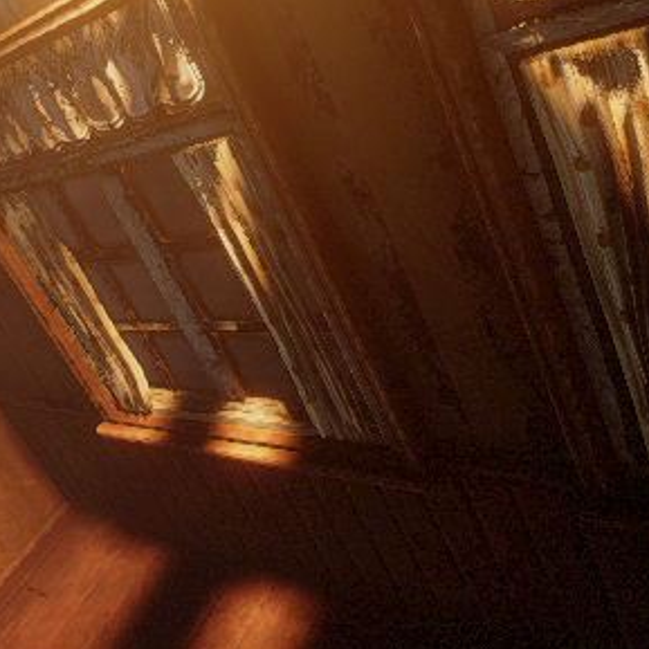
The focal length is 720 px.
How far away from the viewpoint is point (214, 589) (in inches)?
132

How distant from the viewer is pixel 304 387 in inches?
91.6

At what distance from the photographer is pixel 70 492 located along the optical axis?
4.11 m

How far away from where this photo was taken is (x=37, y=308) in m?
2.81

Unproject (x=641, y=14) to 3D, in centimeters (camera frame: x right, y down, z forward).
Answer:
(51, -51, 123)

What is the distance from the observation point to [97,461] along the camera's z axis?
3610 millimetres

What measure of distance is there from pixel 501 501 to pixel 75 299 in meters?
1.64

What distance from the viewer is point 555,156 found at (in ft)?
4.77

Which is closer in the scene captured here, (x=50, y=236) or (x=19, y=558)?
(x=50, y=236)

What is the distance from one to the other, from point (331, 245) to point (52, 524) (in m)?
3.11

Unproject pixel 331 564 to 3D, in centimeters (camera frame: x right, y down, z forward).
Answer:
(0, 93, 302)

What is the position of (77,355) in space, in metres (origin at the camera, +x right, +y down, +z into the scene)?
(-1.06, 0.13, 2.94)

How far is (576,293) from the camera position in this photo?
1.64 metres

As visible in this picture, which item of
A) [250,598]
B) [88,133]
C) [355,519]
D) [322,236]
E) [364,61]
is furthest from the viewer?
[250,598]

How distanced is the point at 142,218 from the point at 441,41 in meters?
1.25

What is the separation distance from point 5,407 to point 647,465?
317 cm

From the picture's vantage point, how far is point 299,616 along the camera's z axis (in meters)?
3.08

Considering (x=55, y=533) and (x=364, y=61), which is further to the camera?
(x=55, y=533)

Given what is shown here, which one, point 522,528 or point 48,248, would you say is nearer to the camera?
point 522,528

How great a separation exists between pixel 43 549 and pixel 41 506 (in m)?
0.23

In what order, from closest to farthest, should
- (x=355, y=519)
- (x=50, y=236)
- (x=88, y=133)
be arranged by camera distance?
(x=88, y=133), (x=50, y=236), (x=355, y=519)

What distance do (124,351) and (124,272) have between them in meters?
7.75

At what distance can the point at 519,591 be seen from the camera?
97.9 inches
